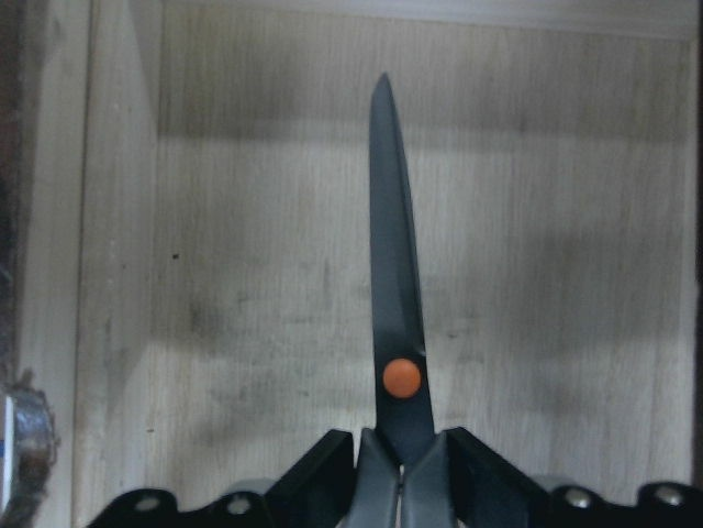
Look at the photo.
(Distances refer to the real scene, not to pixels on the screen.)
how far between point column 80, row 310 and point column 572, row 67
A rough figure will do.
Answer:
About 0.20 m.
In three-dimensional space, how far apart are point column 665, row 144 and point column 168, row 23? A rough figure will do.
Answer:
About 0.20 m.
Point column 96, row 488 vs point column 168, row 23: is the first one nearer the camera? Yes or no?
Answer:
Yes.
